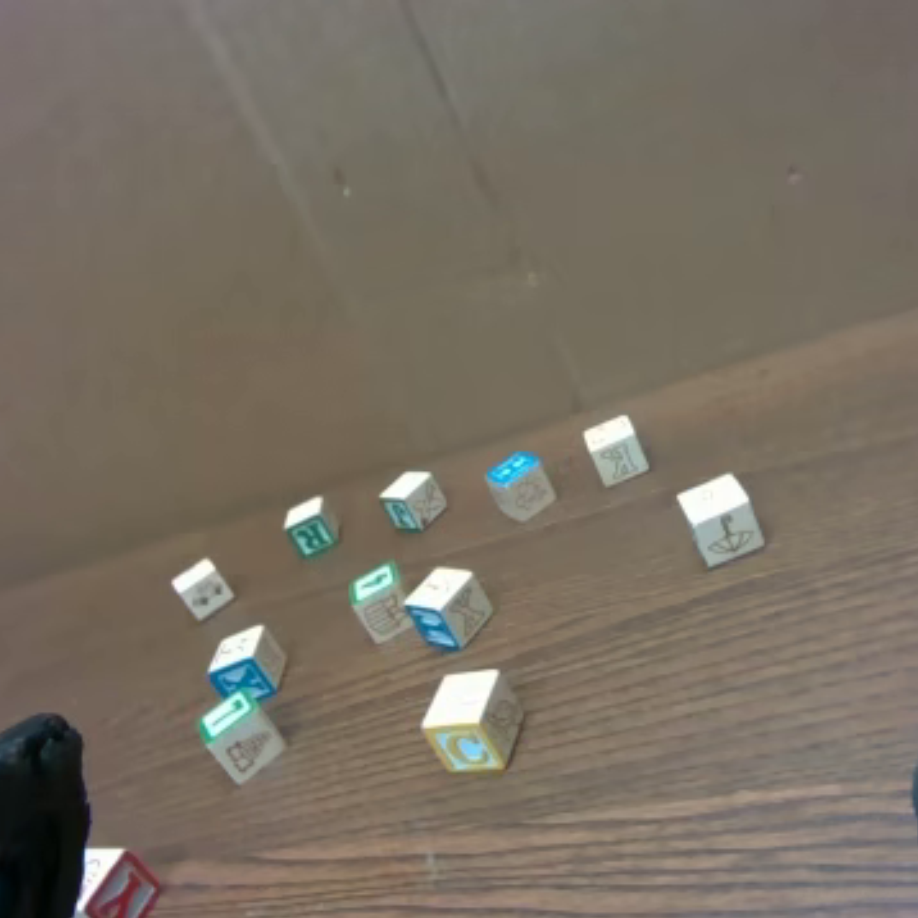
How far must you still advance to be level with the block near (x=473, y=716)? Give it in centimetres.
About 20.1 centimetres, forward only.
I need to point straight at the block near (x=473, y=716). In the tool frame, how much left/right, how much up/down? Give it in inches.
It's 0.8 inches to the left and 6.8 inches down.
